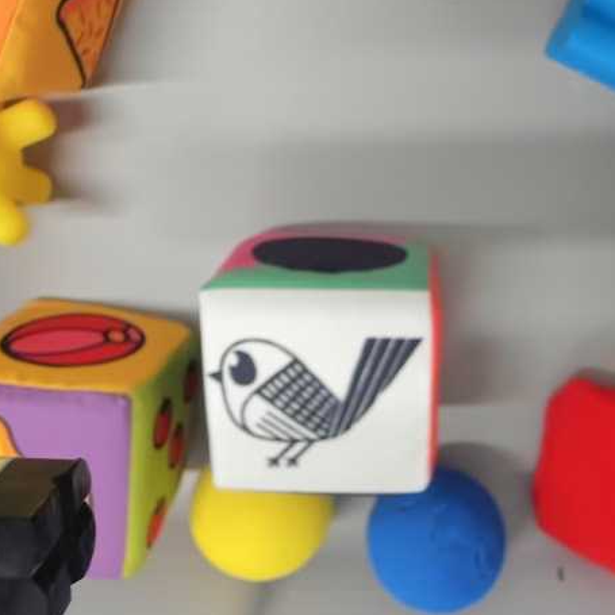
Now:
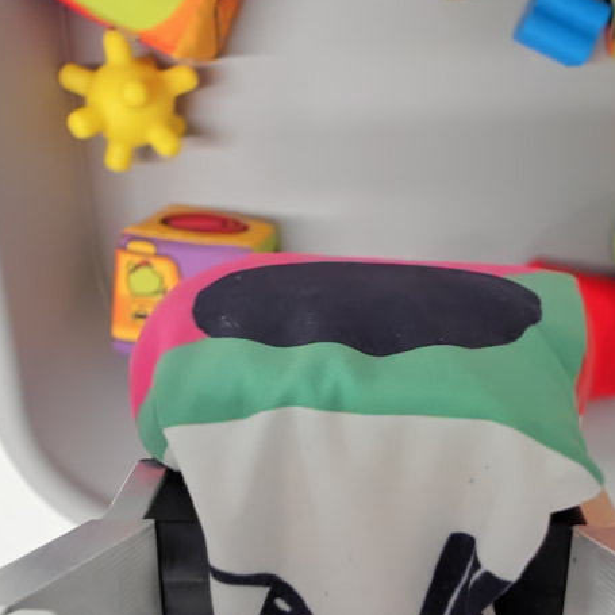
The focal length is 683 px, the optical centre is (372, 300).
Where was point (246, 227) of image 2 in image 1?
[141, 339]
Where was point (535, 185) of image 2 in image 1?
[576, 270]
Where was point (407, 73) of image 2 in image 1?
[383, 107]
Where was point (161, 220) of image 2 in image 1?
[1, 341]
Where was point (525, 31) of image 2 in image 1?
[566, 45]
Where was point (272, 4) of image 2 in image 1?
[174, 3]
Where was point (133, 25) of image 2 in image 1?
out of view
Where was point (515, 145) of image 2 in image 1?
[547, 212]
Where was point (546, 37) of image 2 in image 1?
[602, 55]
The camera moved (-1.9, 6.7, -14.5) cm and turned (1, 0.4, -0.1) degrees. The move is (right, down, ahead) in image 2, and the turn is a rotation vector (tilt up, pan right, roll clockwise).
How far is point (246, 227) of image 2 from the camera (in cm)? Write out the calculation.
In image 1: (141, 339)
Lens distortion: small
Corrected for the turn = (141, 339) rotated by (-1, -0.4, 0.1) degrees = (135, 351)
Parallax in y = 351 − 227 = 124 px
Pixels from centre = 351 − 300 = 51 px
Depth = (focal length × move down − pixels from centre × move ahead) / parallax = (683 × 6.7 − 51 × (-14.5)) / 124 = (4576.1 − (-739.5)) / 124 = 5315.6 / 124 = 42.9 cm
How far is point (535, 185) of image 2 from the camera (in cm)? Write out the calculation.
In image 1: (576, 270)
Lens distortion: small
Corrected for the turn = (576, 270) rotated by (-1, -0.4, 0.1) degrees = (571, 282)
Parallax in y = 282 − 185 = 97 px
Pixels from centre = 282 − 300 = -18 px
Depth = (focal length × move down − pixels from centre × move ahead) / parallax = (683 × 6.7 − (-18) × (-14.5)) / 97 = (4576.1 − 261) / 97 = 4315.1 / 97 = 44.5 cm
